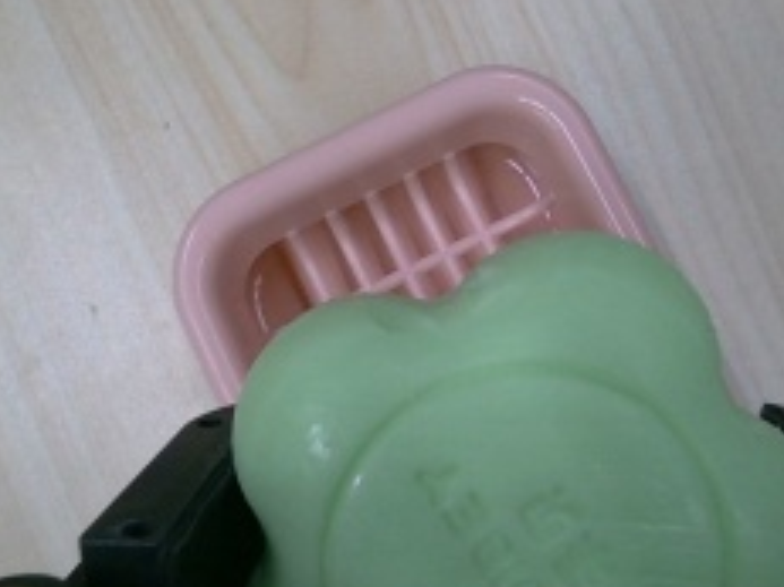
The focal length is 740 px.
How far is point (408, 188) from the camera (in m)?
0.15
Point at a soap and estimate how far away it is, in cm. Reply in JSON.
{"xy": [531, 537], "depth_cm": 6.7}
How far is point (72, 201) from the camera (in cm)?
17.0
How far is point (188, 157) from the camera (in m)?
0.17
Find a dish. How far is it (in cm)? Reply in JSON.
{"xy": [232, 242], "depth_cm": 13.8}
